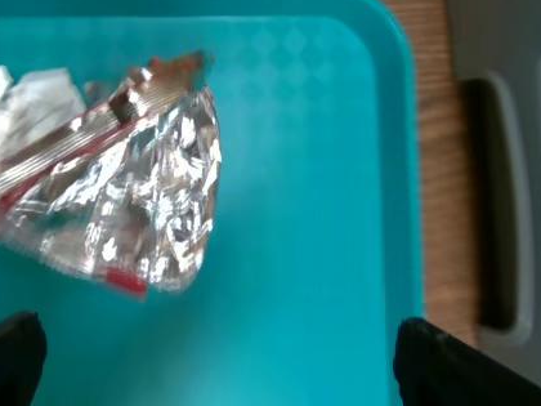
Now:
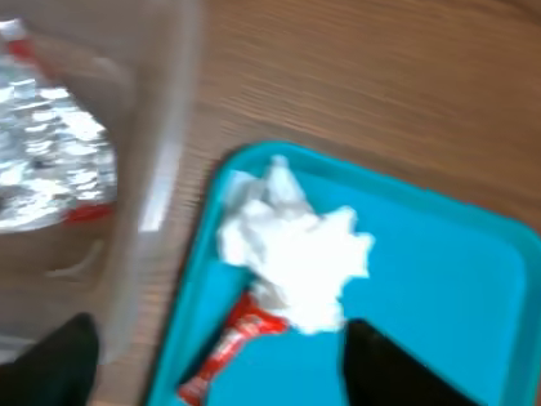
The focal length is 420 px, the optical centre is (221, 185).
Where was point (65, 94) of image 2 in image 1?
out of view
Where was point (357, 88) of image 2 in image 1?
out of view
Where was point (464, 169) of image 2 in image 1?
out of view
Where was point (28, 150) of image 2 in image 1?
out of view
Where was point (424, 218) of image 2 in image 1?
[173, 23]
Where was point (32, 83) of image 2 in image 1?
out of view
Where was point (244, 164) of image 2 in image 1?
out of view
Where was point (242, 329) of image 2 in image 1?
out of view
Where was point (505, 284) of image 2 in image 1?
[341, 77]
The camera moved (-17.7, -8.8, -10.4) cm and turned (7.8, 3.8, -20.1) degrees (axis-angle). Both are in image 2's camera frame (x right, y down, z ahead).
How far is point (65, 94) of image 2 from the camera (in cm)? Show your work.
In image 1: out of view, so can't triangulate
Estimated depth ~ 26.3 cm
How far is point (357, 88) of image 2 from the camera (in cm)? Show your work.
In image 1: out of view, so can't triangulate
Estimated depth ~ 32.8 cm
